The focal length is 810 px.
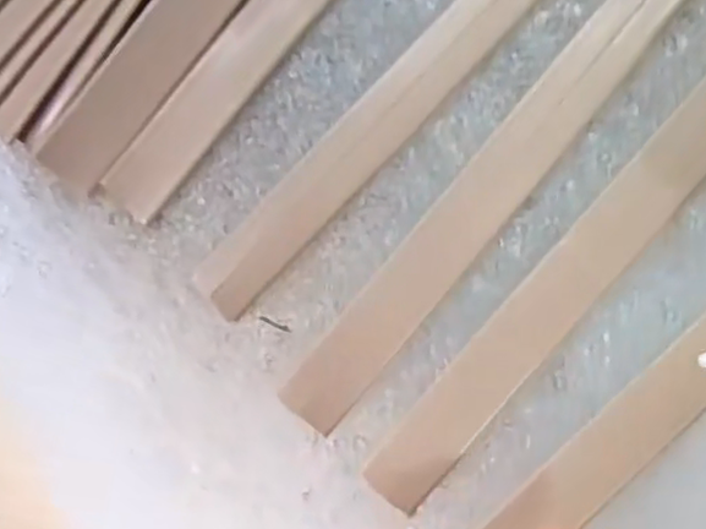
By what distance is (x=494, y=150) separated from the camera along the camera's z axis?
7.34 inches

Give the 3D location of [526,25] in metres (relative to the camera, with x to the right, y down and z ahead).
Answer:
(0.041, -0.056, 0.189)

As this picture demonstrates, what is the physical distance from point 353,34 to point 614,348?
96mm

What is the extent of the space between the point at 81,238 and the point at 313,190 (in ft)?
0.188

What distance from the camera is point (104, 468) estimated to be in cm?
19.8

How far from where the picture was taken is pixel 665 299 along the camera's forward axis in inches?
6.98

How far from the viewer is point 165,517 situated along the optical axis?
0.634ft

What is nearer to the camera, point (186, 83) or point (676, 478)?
point (676, 478)

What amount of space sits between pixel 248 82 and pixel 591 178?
0.084m

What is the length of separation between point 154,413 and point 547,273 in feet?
0.319

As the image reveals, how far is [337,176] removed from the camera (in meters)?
0.192

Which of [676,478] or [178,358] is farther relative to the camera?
[178,358]

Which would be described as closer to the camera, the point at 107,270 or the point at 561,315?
the point at 561,315

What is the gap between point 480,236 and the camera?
7.28 inches

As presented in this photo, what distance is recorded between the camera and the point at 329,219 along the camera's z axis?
0.627ft

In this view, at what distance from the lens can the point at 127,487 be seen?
196mm

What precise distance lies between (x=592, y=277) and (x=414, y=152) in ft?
0.167

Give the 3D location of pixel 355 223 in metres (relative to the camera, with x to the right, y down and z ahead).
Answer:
(0.001, -0.010, 0.191)

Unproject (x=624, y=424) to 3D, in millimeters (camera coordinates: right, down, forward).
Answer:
(61, 36, 176)

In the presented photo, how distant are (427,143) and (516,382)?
59 millimetres

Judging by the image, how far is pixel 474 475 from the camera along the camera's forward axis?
180 mm
